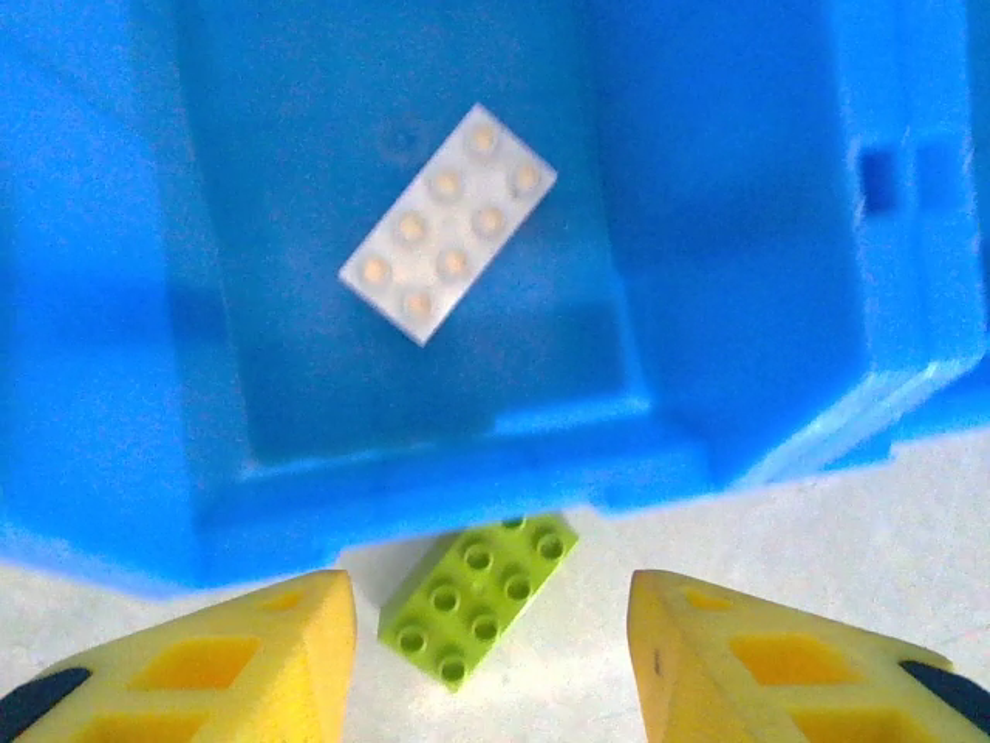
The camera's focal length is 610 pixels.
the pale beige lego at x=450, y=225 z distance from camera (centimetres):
17.5
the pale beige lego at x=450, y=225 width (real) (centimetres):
3.1
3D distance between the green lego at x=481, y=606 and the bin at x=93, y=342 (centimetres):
13.0
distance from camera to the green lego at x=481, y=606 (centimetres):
18.7
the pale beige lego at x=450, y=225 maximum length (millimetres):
64
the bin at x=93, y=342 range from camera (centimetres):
11.1
